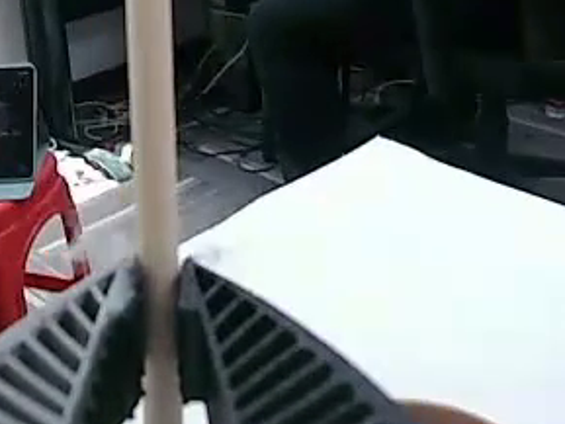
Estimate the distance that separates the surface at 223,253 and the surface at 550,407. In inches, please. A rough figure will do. 8 in.
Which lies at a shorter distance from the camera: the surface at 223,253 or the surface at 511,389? The surface at 511,389.
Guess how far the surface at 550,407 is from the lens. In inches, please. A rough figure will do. 19 in.
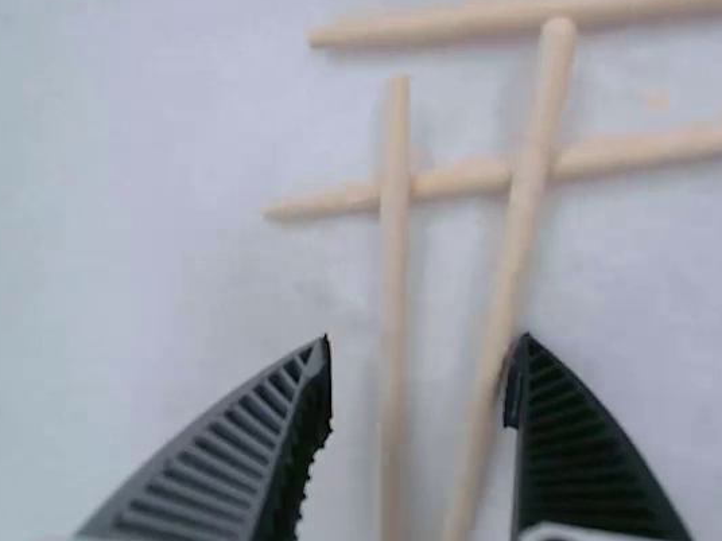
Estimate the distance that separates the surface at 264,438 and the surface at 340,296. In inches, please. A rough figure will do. 2 in.
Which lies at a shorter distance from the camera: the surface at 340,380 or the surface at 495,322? The surface at 495,322.
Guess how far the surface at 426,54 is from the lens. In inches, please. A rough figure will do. 5 in.
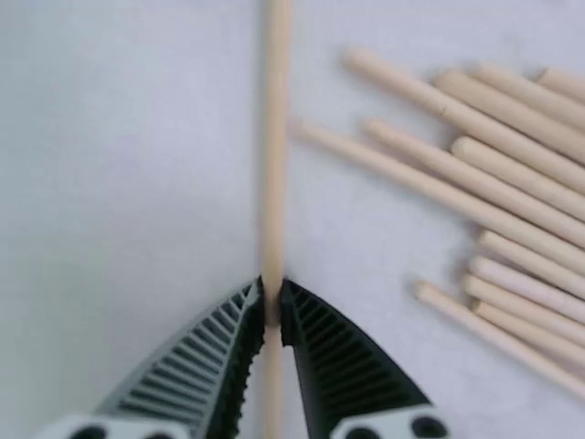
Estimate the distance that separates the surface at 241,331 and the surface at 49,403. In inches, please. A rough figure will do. 4 in.
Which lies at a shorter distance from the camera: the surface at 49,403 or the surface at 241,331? The surface at 241,331.
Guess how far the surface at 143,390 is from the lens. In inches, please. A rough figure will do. 3 in.
